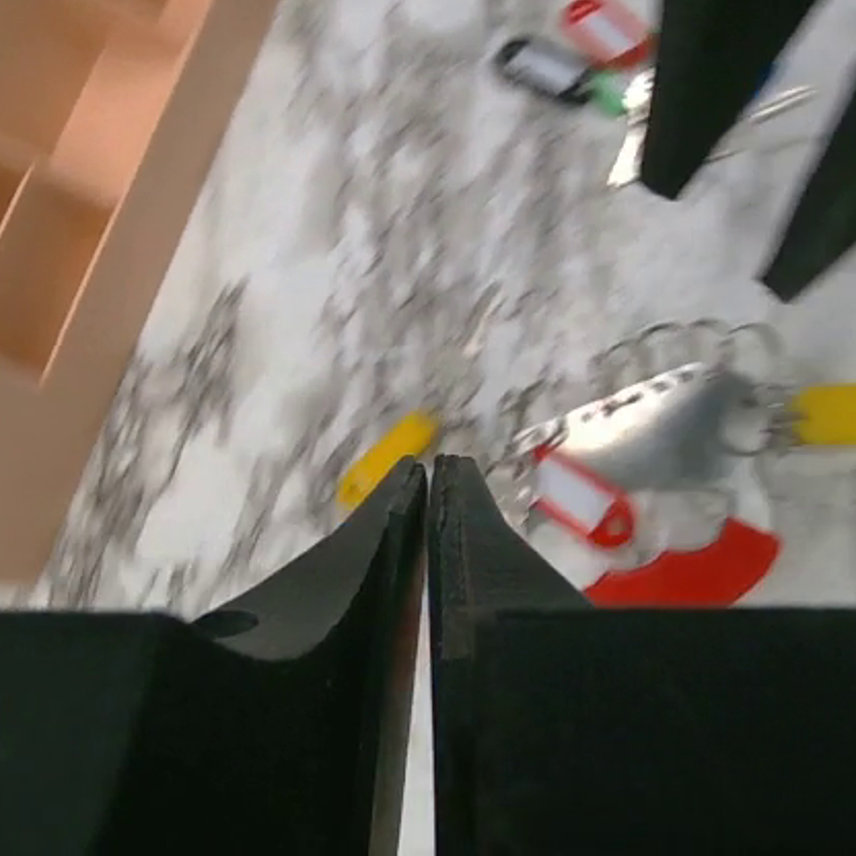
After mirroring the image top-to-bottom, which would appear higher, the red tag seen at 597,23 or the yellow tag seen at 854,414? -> the yellow tag
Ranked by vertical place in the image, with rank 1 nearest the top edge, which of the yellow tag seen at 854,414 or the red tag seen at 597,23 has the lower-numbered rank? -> the red tag
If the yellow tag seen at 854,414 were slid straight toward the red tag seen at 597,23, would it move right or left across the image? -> left
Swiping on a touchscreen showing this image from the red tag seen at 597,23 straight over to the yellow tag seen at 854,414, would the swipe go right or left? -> right
